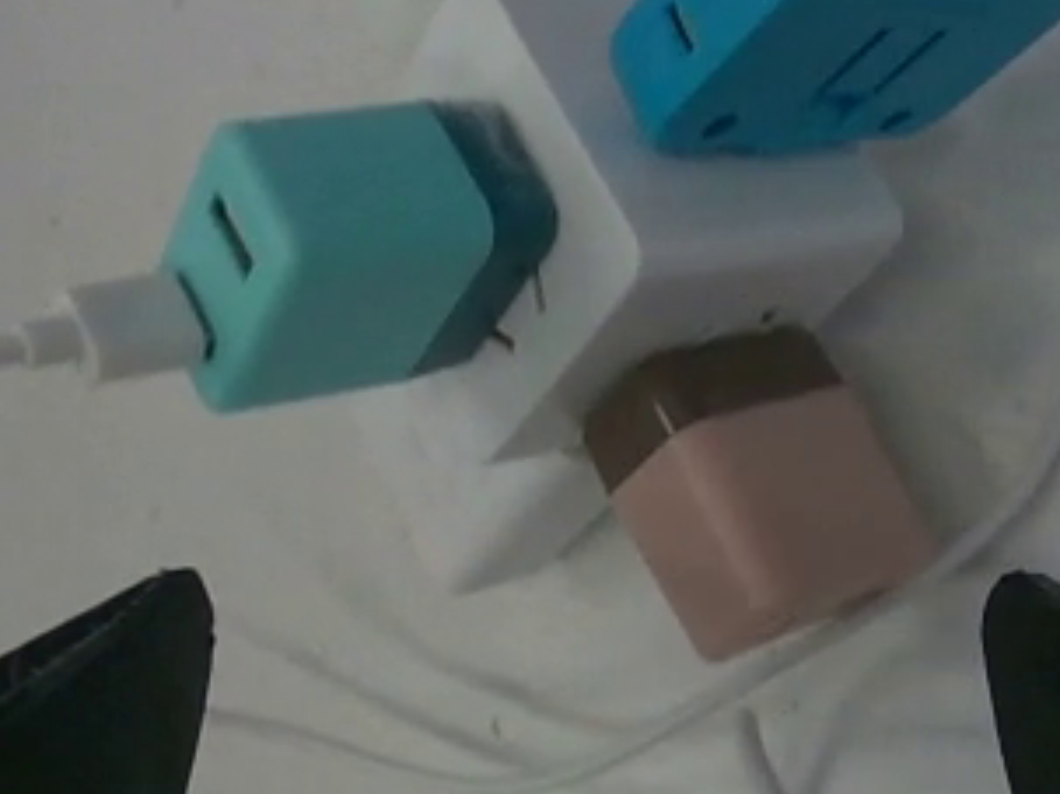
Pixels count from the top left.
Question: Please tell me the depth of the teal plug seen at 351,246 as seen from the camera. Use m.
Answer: 0.176

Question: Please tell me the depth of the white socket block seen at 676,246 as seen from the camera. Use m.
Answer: 0.192

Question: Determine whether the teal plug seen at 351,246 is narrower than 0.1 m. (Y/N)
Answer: Y

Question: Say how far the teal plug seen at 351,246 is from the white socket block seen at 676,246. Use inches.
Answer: 1.8

